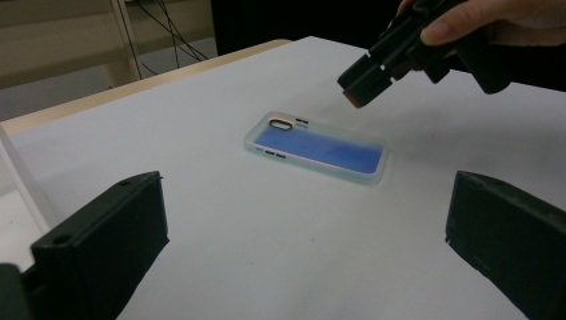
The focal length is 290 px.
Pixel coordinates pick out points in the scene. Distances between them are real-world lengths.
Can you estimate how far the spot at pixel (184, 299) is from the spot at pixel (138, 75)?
About 1.849 metres.
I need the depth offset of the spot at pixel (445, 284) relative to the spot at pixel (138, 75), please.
I'd say -1.538 metres.
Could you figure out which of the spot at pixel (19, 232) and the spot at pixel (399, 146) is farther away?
The spot at pixel (399, 146) is more distant.
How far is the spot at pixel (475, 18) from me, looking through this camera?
Around 0.219 metres.
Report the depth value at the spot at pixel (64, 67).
I'd estimate 1.501 metres.
